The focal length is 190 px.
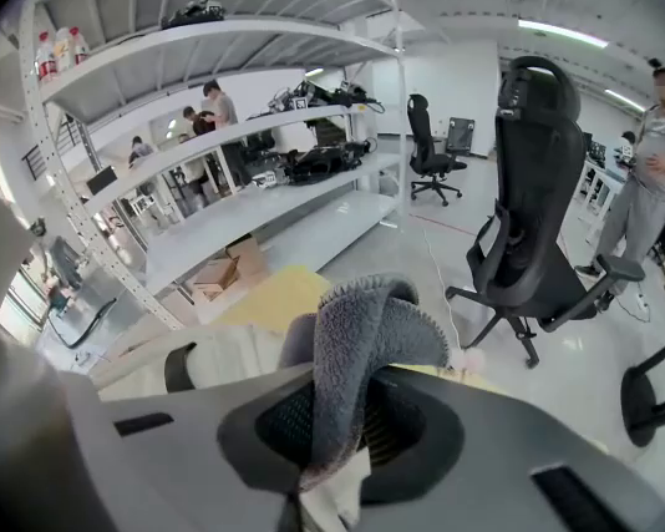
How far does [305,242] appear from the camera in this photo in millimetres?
1436

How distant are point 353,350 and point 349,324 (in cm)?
1.1

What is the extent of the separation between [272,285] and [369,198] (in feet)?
5.72

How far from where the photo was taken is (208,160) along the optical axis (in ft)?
8.47

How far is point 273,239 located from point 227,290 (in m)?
0.56

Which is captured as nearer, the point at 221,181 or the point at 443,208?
the point at 443,208

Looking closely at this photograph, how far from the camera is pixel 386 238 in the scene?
158.9 centimetres

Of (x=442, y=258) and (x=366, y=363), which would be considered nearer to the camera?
(x=366, y=363)

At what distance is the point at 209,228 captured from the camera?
821 mm

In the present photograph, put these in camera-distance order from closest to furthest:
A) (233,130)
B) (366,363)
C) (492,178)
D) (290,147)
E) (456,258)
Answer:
(366,363)
(233,130)
(456,258)
(492,178)
(290,147)

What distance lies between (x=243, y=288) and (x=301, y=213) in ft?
3.11

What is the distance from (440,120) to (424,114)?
344.9 centimetres

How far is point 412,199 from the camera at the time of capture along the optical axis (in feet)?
6.81

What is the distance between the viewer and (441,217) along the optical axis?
1715 mm

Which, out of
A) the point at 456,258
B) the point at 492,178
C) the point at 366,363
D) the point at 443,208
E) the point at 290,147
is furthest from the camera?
the point at 290,147

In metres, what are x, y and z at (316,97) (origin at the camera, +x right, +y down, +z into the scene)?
(-0.095, -0.881, 0.801)

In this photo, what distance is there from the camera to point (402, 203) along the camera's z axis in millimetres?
1821

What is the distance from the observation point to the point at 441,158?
1642 mm

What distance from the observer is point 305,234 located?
1505mm

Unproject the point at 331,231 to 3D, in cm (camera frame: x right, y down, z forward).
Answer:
(-0.7, -28.0, 150.1)

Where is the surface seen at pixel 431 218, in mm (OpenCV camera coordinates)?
(990, -482, 1720)

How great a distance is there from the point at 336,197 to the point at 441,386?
2062 millimetres

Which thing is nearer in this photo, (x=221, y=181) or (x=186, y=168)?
(x=186, y=168)
